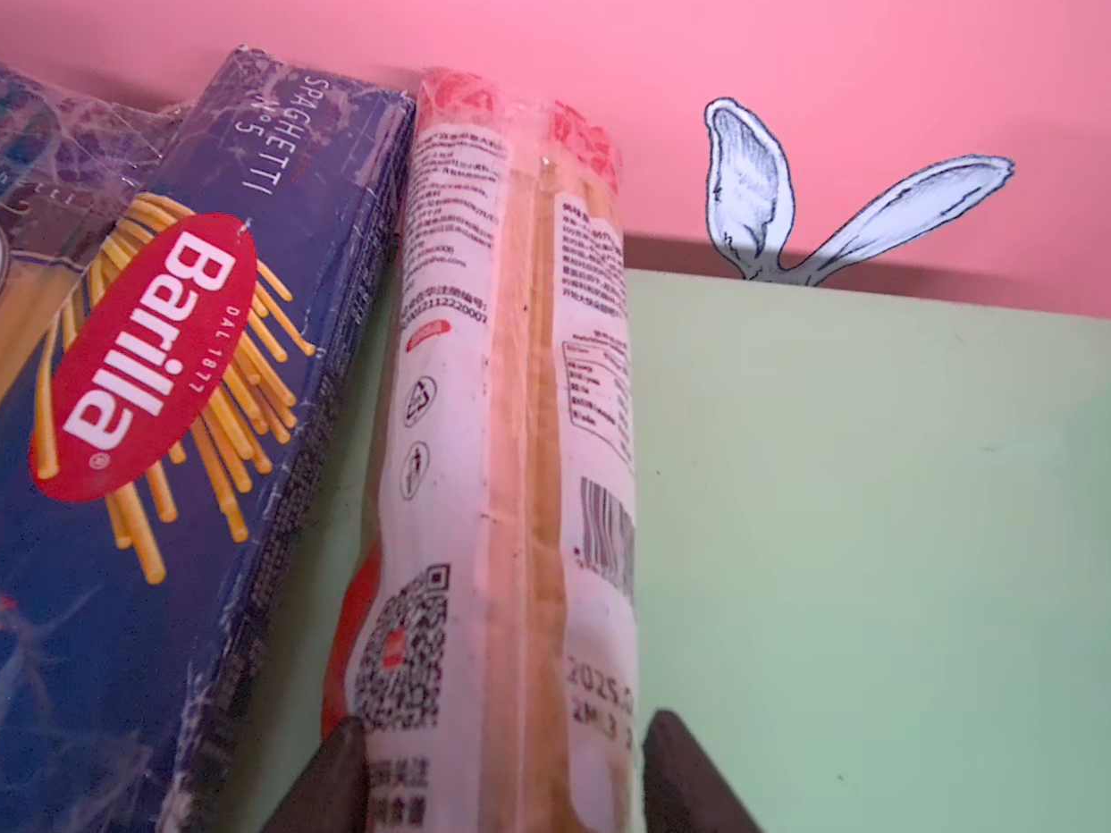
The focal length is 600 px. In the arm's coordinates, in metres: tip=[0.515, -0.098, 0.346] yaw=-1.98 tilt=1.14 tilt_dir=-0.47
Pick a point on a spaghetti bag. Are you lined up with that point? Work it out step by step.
Spaghetti bag: at (486, 639)
Spot straight below the gripper: (497, 749)
Gap right in the picture: about -0.004 m
Gap up in the picture: about 0.011 m
Picture right, in the arm's axes = (cos(yaw), sin(yaw)) = (cos(-1.98), sin(-1.98)) = (-0.398, -0.917)
Picture up, in the arm's axes = (-sin(yaw), cos(yaw)) = (0.917, -0.398)
Move = gap right * picture right + gap up * picture up = -0.004 * (-0.398, -0.917) + 0.011 * (0.917, -0.398) = (0.012, -0.001) m
New position = tip + move = (0.515, -0.098) + (0.012, -0.001) = (0.527, -0.099) m
Length of the move = sqrt(0.012^2 + (-0.001)^2) = 0.012 m
Lined up (within 0.02 m)? 0.012 < 0.02, so yes
